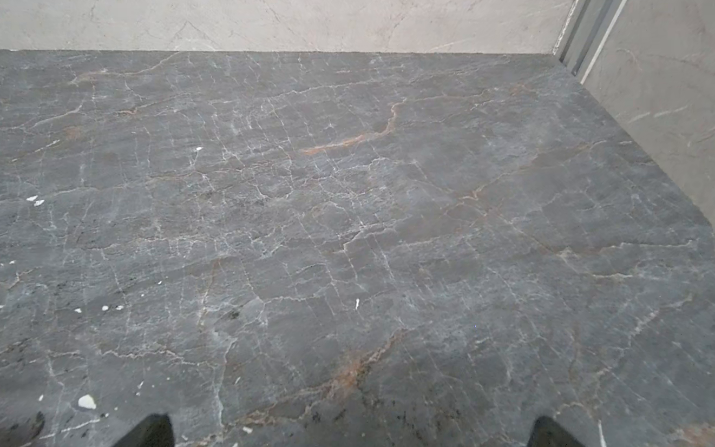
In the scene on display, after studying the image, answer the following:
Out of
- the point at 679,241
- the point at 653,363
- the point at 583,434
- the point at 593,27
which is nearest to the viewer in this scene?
the point at 583,434

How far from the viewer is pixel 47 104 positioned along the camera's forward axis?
31.0 centimetres

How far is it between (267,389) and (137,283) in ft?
0.322

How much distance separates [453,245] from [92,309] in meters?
0.211

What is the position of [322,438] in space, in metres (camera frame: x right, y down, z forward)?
(-0.016, 0.090, 0.162)

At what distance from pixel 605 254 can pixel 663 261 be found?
3.7 cm

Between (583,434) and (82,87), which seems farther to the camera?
(82,87)

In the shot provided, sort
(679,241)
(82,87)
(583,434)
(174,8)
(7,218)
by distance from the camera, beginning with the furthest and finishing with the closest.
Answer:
(174,8), (82,87), (679,241), (7,218), (583,434)

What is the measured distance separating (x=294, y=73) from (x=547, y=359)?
12.46 inches

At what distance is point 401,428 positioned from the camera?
0.546 ft

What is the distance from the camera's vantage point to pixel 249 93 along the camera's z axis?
0.338 meters

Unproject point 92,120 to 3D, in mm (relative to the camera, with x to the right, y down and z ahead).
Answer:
(-221, -80, 299)

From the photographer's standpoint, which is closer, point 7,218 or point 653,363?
point 653,363

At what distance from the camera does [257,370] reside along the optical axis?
17.9cm

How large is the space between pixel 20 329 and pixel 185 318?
8.2 cm

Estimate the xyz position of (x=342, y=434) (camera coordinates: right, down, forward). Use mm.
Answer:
(-7, 89, 164)

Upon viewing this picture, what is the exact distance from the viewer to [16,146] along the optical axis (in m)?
0.274

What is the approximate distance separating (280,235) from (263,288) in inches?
1.49

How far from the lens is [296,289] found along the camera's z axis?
209 mm

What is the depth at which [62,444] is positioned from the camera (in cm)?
15.3

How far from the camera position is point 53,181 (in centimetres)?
25.2

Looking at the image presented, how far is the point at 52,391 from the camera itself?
166 millimetres

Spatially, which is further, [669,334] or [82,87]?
[82,87]
